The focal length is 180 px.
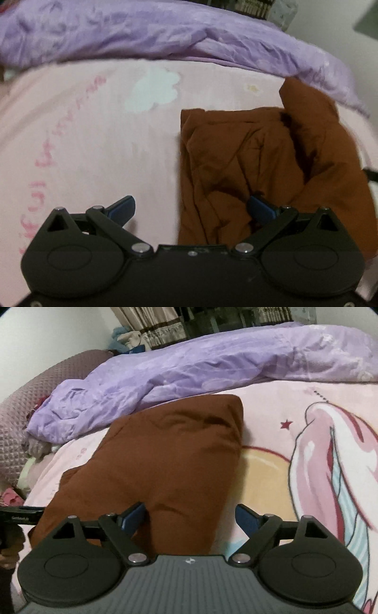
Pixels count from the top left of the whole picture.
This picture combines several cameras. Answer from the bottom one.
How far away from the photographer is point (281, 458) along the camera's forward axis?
0.23 metres

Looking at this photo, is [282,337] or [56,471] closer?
[282,337]

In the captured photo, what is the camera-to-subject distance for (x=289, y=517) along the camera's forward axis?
175mm

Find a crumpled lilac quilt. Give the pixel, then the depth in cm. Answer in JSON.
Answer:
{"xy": [184, 368], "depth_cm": 47.6}

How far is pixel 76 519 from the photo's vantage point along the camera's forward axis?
77mm

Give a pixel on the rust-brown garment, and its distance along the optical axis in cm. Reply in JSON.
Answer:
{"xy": [170, 458], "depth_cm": 18.1}

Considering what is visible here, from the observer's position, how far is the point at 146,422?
226mm

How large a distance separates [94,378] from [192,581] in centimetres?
138.2

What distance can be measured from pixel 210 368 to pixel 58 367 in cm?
163.9

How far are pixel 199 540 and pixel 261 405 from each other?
1.007 feet

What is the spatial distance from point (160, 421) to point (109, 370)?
133.2cm

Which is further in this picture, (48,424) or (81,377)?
(81,377)

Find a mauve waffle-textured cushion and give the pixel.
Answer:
[26,401]

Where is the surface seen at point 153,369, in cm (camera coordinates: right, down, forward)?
(-15.7, -40.1, 63.1)

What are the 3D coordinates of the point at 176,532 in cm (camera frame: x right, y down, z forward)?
(-1.2, 5.2, 13.3)

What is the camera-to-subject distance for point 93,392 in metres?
0.73

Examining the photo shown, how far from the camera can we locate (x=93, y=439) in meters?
0.54

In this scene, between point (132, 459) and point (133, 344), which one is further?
point (133, 344)

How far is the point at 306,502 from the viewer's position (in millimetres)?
177

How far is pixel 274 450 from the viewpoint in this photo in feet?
0.81
